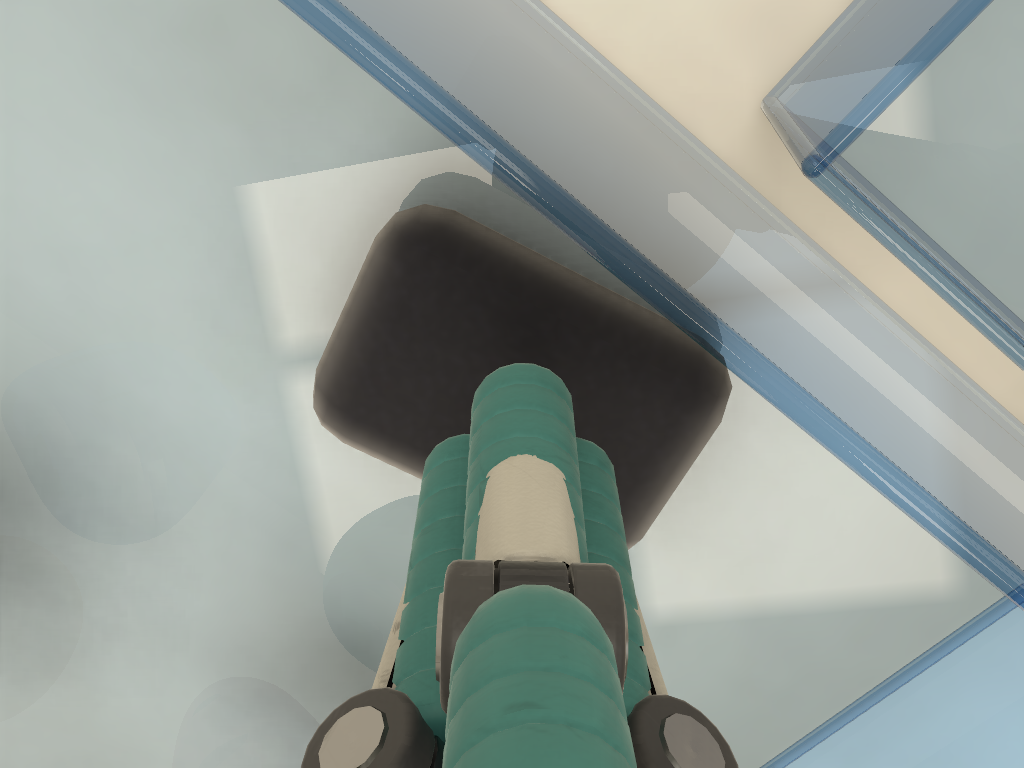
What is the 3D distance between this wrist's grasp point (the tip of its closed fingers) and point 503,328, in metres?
0.035

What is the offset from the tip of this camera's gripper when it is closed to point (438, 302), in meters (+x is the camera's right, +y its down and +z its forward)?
(-0.013, -0.028, 0.025)

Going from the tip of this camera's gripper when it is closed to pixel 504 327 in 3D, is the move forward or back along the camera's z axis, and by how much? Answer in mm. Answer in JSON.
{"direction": "forward", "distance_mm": 26}

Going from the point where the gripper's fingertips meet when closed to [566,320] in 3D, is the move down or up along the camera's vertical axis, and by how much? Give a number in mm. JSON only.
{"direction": "up", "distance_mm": 25}

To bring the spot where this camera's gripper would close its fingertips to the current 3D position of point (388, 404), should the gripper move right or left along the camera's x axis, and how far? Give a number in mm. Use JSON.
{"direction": "left", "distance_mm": 22}

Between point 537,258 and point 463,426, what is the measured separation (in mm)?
31

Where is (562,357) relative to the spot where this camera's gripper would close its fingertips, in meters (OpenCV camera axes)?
(0.007, -0.019, 0.027)

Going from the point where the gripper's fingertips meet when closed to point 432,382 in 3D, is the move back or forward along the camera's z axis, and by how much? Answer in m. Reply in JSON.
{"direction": "forward", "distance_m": 0.031}

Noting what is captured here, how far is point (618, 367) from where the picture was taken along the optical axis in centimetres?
15.8

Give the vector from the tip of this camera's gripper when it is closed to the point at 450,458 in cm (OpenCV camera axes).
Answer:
(-1.0, -0.4, 0.2)

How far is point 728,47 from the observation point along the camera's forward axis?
0.514ft

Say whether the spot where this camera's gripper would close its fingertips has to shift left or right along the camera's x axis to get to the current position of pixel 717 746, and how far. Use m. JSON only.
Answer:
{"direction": "right", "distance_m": 0.020}

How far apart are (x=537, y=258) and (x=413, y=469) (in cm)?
4.3

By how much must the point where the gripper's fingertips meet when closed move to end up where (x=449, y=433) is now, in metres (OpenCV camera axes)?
(-0.012, -0.006, 0.035)

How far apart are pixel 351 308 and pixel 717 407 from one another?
0.209 feet

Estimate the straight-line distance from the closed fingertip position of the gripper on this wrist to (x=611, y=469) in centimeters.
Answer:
1.4

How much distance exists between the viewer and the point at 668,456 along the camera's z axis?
0.165 meters

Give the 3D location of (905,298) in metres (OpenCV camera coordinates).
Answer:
(0.070, -0.015, 0.172)

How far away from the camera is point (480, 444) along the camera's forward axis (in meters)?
0.118

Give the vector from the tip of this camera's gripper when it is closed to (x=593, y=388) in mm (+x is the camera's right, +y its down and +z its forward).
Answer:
(12, -14, 29)
